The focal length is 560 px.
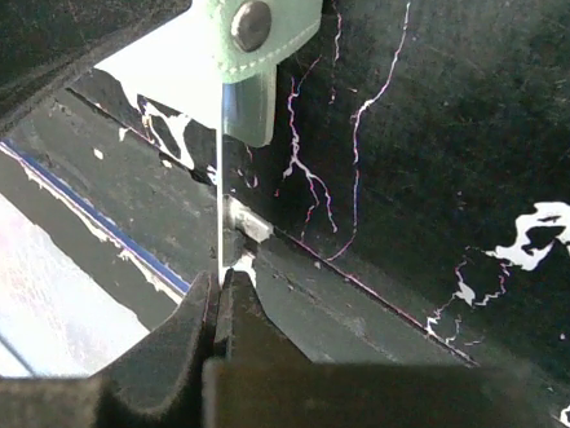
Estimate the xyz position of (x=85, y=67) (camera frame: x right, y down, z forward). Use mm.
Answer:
(-41, -30, 114)

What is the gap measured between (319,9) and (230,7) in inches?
1.25

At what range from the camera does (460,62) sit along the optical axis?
11.6 centimetres

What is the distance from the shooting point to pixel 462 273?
0.141 meters

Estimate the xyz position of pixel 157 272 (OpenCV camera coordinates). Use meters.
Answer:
(-0.058, 0.026, 0.250)

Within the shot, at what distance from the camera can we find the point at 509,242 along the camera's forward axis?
0.422 feet

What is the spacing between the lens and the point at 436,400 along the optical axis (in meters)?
0.032

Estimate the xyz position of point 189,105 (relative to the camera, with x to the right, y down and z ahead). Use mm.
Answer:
(-31, -35, 180)

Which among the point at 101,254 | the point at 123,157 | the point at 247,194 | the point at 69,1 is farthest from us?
the point at 101,254

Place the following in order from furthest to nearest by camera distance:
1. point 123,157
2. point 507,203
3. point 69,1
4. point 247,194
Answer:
point 123,157
point 247,194
point 507,203
point 69,1

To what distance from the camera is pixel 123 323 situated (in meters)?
0.313

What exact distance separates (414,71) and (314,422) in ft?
0.345

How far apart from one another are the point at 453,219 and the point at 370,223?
25 millimetres

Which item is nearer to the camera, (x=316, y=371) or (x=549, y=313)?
(x=316, y=371)

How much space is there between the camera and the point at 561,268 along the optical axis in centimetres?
12.3

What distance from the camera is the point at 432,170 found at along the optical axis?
5.23 inches

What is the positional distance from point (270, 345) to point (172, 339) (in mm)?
17

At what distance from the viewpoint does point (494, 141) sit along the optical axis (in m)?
0.119

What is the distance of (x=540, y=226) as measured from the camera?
12.2 centimetres

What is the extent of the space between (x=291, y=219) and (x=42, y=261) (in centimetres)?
25.4

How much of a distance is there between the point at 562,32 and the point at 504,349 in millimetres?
79

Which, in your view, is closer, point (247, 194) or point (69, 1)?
point (69, 1)

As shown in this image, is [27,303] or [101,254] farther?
[27,303]
